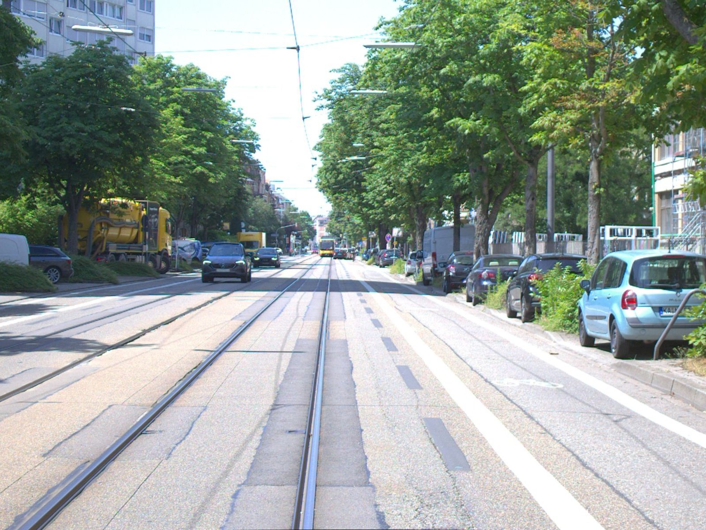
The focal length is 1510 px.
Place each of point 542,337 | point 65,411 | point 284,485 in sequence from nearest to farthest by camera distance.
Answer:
1. point 284,485
2. point 65,411
3. point 542,337

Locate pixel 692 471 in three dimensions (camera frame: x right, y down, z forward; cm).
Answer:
(246, 148, 1096)

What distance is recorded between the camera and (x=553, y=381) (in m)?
18.1

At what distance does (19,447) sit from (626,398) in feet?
24.5

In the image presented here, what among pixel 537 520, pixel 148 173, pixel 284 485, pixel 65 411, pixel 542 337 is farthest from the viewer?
pixel 148 173

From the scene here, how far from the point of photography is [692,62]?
18.8m

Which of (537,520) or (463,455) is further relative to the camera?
(463,455)

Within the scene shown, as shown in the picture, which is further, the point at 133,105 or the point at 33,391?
the point at 133,105

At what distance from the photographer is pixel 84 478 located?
10028 mm

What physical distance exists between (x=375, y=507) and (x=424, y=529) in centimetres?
73

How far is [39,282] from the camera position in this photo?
150 ft

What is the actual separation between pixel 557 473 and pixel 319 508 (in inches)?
84.7

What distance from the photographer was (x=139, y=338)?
79.9 feet

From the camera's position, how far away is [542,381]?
1789 centimetres

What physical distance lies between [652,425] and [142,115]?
58.3m

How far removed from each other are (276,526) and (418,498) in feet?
4.01

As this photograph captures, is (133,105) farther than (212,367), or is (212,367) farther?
(133,105)

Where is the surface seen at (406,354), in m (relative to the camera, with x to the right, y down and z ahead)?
(0.76, 1.26, 21.46)

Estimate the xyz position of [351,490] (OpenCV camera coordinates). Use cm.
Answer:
(-1, 141, 956)

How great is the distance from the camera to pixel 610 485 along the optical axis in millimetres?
10159

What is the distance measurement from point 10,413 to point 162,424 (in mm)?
1594

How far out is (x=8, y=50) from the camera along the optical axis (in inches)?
1728

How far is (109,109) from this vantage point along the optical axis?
69.5 m
